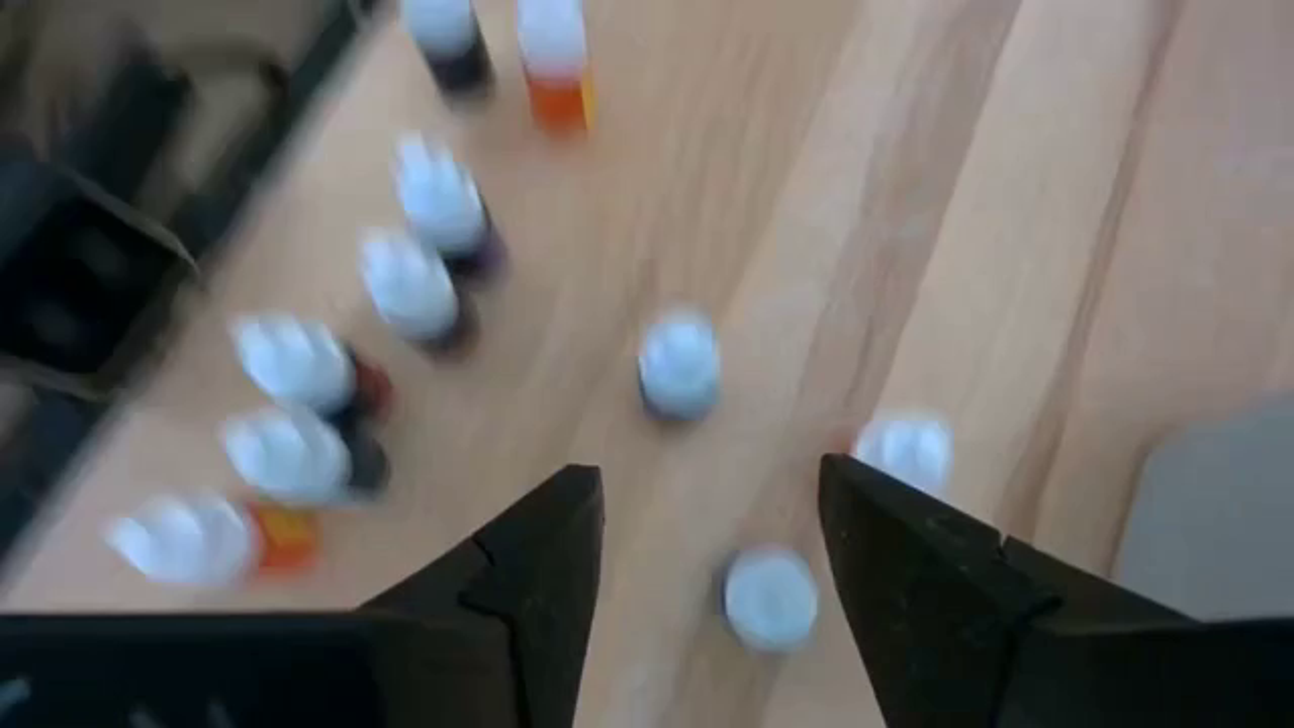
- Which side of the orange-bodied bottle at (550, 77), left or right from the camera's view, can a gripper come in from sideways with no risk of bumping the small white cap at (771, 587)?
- Left.
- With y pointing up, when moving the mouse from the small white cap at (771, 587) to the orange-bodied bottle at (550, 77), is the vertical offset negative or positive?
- Positive.
